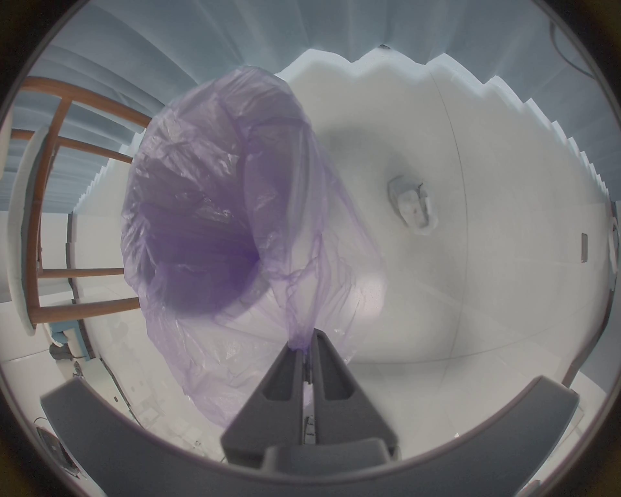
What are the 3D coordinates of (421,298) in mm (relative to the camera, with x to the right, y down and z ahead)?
(220, 97, 286)

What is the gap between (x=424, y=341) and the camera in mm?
285

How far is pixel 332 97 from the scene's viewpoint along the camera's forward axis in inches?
11.84

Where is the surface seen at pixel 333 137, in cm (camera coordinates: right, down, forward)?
(4.9, -23.1, 30.7)

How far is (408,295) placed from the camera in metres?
0.292

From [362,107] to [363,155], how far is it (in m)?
0.123

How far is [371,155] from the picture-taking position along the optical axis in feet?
0.965

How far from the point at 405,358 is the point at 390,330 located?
0.273 feet

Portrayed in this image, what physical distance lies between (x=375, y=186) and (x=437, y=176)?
5.21 inches

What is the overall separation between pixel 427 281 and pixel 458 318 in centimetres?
12.4

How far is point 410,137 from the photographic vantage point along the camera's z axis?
27.2cm

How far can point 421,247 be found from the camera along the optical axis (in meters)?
0.283

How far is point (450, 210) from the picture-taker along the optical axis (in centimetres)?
26.5

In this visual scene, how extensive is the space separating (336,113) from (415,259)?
1.137 feet

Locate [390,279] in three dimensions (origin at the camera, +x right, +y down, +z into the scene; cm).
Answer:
(15.3, 5.9, 29.9)

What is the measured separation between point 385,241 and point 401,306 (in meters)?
0.133

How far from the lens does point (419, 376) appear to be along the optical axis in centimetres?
28.6

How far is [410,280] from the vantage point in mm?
290
